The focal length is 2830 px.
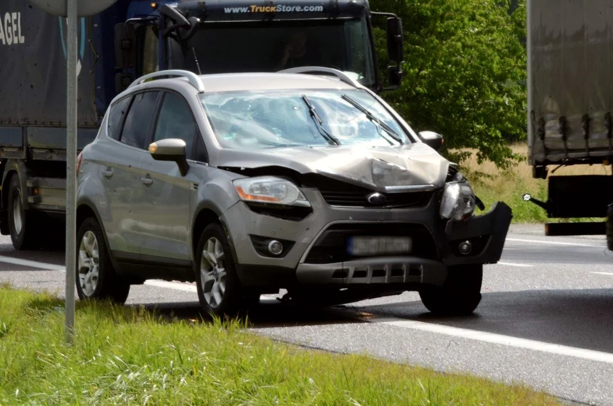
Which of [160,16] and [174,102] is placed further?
[160,16]

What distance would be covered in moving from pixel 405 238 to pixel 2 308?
9.66 ft

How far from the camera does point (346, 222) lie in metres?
19.0

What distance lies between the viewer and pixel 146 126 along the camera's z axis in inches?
877

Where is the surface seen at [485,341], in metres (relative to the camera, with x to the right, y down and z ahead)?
(1.12, 0.87, 17.70)

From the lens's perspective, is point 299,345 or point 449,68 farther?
point 449,68

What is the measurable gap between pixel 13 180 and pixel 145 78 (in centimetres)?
1505

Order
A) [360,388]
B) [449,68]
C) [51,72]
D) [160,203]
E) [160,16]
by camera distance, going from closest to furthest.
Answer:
[360,388]
[160,203]
[160,16]
[51,72]
[449,68]

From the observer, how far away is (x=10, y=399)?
1388 cm

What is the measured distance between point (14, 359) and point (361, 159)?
14.5 feet

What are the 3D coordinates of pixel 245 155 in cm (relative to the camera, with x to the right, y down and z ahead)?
(-42, -33, 1958)

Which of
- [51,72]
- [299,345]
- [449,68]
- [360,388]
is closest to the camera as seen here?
[360,388]

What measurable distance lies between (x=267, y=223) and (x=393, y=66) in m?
16.2

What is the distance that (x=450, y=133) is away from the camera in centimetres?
6681

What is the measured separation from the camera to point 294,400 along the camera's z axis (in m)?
12.0

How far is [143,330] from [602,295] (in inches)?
364

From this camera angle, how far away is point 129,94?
23.6m

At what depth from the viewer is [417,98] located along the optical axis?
221 ft

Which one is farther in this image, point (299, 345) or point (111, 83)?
point (111, 83)

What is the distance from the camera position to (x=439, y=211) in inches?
770

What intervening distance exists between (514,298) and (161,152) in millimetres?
4829

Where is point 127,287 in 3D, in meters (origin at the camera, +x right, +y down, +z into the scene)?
(-1.43, 0.67, 22.69)

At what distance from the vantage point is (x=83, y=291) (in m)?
22.9
